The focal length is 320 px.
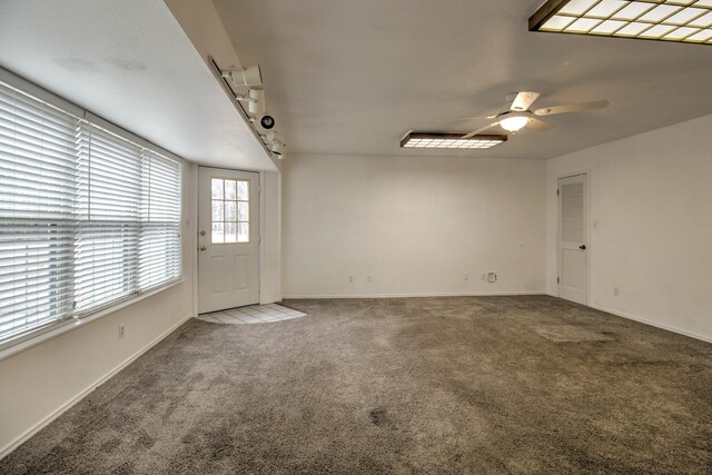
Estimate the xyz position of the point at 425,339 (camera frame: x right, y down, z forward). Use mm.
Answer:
(771, 1135, 3582)

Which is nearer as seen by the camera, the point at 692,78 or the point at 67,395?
the point at 67,395

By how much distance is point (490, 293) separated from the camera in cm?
589

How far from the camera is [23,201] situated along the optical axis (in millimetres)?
1902

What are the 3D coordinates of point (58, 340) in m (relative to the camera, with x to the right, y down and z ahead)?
(-1.98, 0.69, 2.15)

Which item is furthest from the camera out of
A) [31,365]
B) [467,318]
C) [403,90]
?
[467,318]

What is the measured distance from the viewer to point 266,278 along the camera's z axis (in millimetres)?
5223

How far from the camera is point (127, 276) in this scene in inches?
118

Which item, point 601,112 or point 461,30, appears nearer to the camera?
point 461,30

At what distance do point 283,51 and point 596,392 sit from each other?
3435 millimetres

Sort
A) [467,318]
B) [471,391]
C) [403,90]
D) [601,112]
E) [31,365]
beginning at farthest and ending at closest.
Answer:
[467,318] > [601,112] > [403,90] > [471,391] > [31,365]

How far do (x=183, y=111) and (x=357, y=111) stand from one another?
5.79ft

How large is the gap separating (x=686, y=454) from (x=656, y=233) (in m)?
3.32

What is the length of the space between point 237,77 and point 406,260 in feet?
14.3

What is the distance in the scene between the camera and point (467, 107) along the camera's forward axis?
3354 mm

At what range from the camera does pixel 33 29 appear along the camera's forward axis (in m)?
1.40

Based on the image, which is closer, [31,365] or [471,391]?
[31,365]

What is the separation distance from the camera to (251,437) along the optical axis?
1909mm

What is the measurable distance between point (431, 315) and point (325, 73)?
337 centimetres

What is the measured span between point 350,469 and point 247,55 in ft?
8.90

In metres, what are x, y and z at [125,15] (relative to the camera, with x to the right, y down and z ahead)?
(-0.91, -0.88, 1.28)

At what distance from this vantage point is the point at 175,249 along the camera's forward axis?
3.96 meters

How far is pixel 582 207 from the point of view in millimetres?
5242
